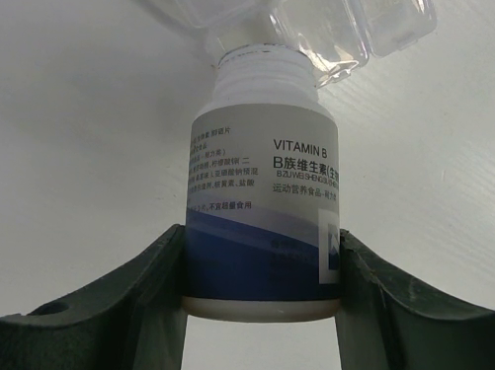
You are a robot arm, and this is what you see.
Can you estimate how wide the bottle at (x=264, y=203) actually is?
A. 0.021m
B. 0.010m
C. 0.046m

C

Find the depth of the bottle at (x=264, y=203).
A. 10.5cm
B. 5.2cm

A

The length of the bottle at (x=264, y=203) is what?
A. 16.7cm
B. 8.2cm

B

